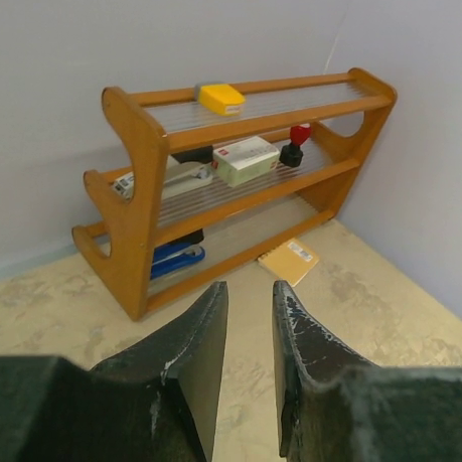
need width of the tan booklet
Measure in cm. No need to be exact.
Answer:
Somewhere near 7 centimeters.
